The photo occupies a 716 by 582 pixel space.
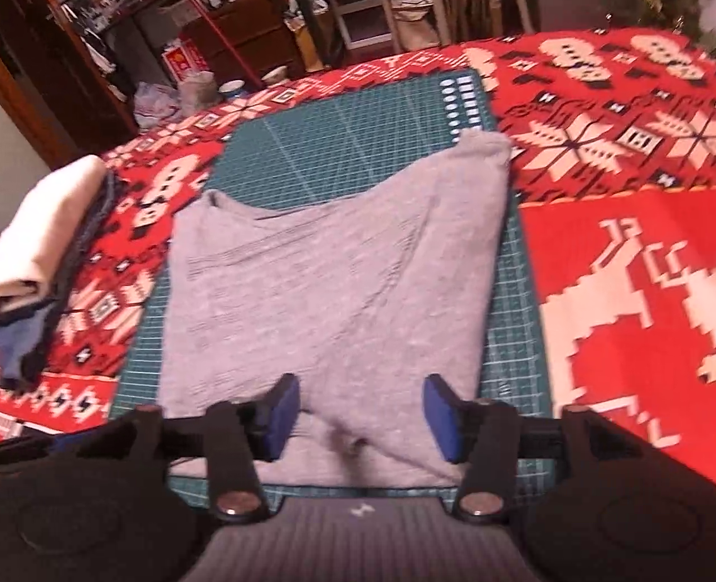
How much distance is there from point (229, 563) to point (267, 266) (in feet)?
0.784

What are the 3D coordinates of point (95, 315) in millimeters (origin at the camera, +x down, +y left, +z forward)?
(25, 256, 345)

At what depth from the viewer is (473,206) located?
0.785 feet

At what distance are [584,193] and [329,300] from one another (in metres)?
0.189

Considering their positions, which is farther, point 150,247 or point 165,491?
point 150,247

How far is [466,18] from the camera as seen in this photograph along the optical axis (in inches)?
54.02

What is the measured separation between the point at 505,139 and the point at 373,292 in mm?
149

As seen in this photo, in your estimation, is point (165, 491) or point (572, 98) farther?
point (572, 98)

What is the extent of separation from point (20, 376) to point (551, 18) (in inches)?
75.42

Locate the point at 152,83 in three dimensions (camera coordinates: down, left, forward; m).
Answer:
(-1.259, 1.263, 2.077)

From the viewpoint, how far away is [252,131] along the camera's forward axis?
17.88 inches

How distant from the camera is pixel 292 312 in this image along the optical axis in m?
0.243

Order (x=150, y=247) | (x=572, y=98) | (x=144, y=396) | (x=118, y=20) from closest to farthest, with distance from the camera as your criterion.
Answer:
1. (x=144, y=396)
2. (x=572, y=98)
3. (x=150, y=247)
4. (x=118, y=20)

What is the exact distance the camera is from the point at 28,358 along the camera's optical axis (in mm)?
308

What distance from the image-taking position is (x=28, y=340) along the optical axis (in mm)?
326

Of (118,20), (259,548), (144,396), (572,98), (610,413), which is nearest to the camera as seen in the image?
(259,548)

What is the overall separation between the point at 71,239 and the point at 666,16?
1.760m

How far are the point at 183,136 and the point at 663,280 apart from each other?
1.936ft

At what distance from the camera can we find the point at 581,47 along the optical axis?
374mm

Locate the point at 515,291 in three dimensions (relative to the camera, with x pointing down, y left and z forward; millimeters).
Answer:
(1, -90, 225)

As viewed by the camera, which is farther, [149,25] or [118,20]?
[149,25]

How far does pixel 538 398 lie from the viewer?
18.6cm

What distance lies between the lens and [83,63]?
169.1 centimetres
